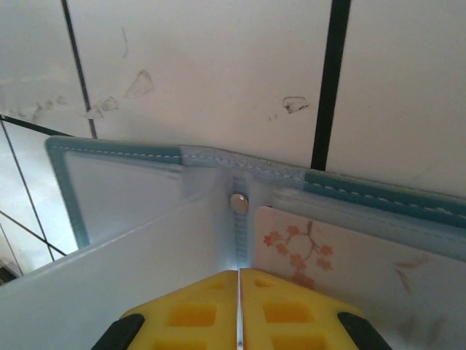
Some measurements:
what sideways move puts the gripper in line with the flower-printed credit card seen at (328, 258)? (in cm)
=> right 2 cm
